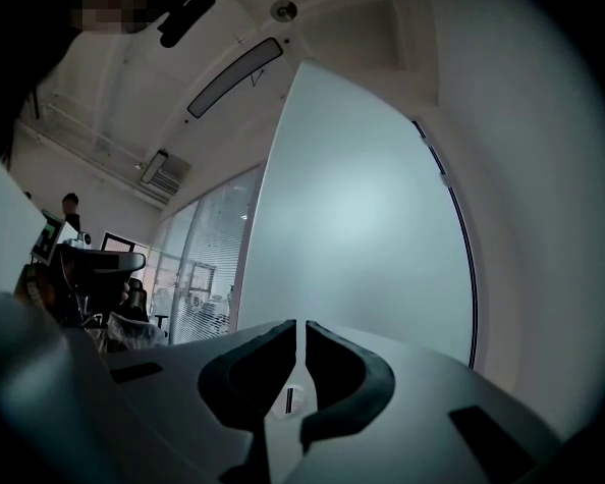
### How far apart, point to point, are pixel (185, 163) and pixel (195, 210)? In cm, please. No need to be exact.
200 centimetres

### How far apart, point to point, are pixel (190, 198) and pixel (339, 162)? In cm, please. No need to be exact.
274 centimetres

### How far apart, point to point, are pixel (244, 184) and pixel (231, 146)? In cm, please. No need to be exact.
120 centimetres

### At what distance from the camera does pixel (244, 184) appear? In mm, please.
1416 millimetres

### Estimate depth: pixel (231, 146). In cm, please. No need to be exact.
202 centimetres

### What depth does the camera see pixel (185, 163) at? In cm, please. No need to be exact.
281 centimetres

